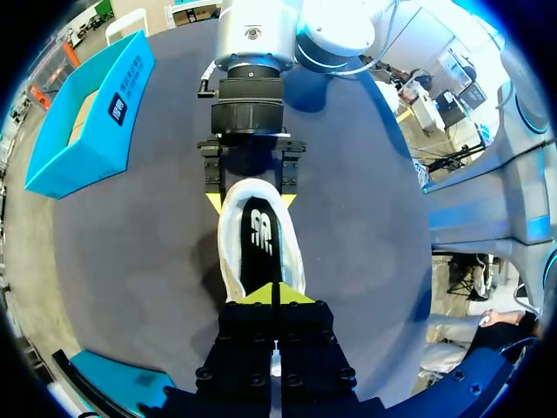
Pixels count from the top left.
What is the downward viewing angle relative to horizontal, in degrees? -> 77
